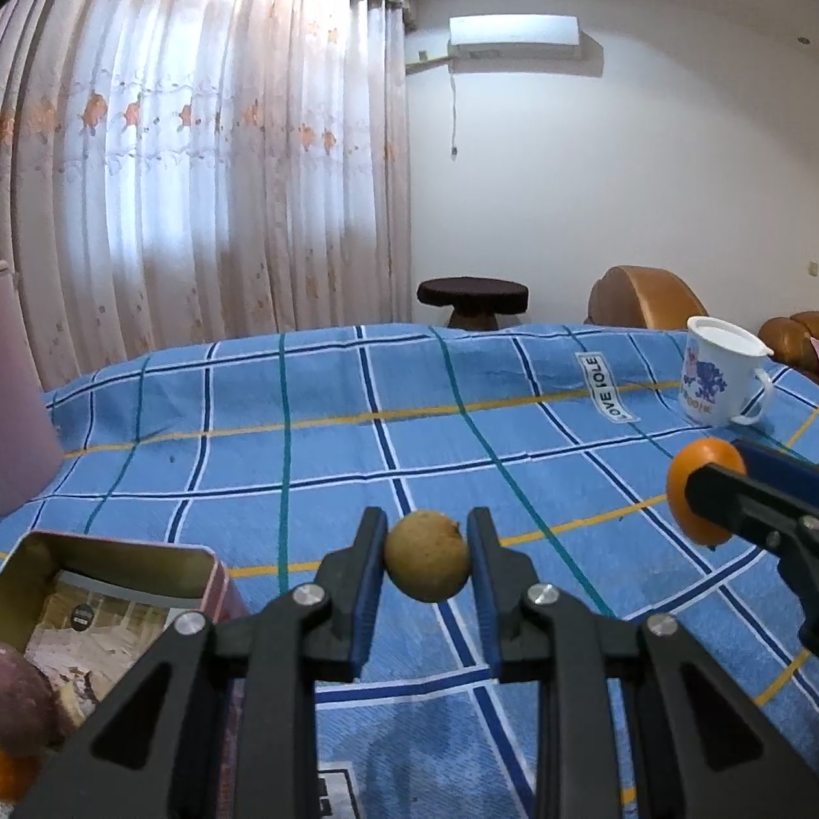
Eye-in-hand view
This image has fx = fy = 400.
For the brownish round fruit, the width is 2.4cm.
